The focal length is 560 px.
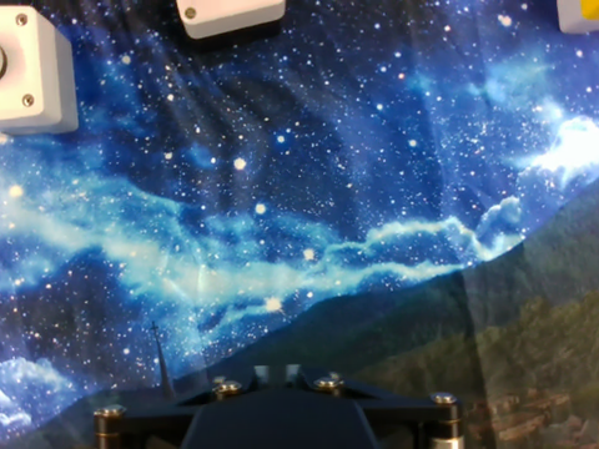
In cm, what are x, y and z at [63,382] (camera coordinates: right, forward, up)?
(-18.3, 43.1, -12.2)

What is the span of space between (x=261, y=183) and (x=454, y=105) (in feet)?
0.537

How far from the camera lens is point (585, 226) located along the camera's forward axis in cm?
45.3

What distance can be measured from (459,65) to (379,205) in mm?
126

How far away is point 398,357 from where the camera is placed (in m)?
0.443

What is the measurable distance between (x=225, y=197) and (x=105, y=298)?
122 mm

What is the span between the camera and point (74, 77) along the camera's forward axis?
1.409ft

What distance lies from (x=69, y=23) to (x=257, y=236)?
0.717 feet

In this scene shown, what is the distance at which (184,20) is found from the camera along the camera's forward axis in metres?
0.374

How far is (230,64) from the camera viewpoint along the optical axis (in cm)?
43.9

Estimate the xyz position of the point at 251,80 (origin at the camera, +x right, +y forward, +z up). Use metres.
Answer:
(-0.037, 0.440, 0.112)

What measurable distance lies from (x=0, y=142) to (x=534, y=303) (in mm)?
434

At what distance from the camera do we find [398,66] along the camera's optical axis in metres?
0.446

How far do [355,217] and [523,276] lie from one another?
14.0 centimetres

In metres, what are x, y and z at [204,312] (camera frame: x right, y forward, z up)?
(-0.074, 0.436, -0.069)

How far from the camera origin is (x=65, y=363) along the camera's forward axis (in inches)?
16.96

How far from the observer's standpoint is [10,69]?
0.362 meters

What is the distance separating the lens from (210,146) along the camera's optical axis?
1.436 ft
